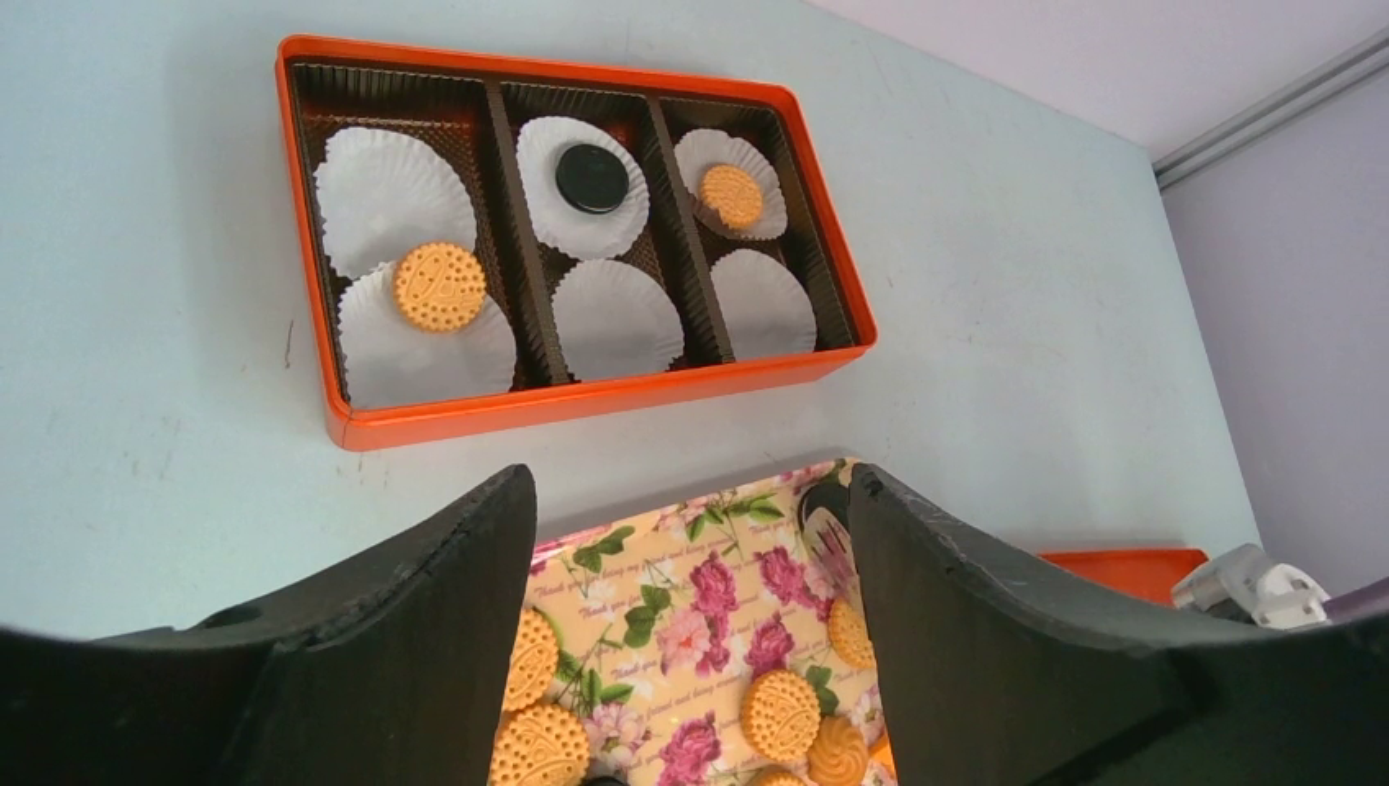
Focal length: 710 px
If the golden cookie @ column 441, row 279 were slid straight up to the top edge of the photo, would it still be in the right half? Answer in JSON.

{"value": "no"}

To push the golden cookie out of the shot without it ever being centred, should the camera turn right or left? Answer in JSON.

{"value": "right"}

